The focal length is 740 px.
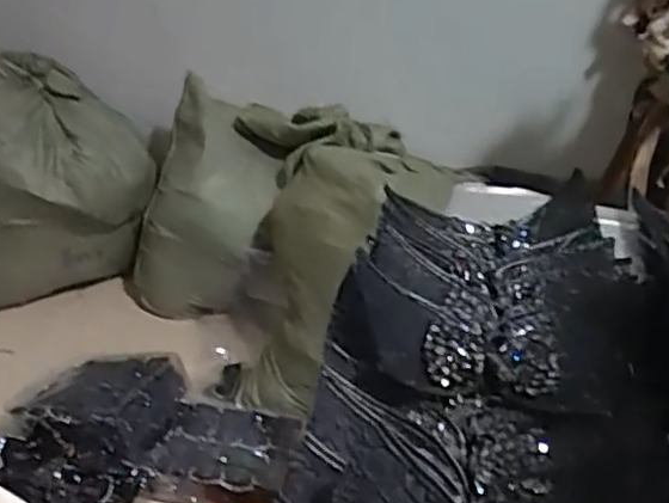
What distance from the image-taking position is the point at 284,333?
1.457m

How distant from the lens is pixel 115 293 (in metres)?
1.711

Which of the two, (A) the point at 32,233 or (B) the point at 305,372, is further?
(A) the point at 32,233

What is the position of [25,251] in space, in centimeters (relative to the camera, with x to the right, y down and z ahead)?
(-65.6, 0.1, 160.6)

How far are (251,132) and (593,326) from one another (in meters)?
1.246

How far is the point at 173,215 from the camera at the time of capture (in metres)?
1.617

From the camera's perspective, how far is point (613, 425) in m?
0.425

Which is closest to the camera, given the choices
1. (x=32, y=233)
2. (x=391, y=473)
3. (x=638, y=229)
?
(x=391, y=473)

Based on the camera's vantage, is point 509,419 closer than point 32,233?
Yes

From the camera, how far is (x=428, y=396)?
18.52 inches

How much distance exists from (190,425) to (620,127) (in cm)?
93.0

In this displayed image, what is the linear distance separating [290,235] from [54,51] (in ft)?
3.554

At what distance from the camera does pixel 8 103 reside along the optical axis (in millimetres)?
1632

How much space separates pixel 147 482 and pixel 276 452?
221 millimetres

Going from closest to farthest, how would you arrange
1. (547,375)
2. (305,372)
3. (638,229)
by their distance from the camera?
(547,375), (638,229), (305,372)

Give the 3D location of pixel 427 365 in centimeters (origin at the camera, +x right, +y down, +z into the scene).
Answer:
(6.1, 7.4, 48.1)

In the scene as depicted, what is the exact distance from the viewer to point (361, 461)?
1.223ft

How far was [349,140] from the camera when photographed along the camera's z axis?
5.489 ft

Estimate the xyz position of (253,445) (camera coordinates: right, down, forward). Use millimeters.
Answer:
(-143, 344, 1316)

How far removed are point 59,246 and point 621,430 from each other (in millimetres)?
1441

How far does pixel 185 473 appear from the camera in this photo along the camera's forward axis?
1.243 m

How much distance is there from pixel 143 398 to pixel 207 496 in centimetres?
19.7
